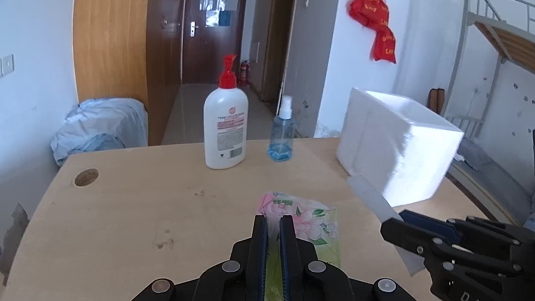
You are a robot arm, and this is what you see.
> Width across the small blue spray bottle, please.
4.3 cm
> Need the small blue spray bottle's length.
13.2 cm
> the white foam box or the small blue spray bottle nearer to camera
the white foam box
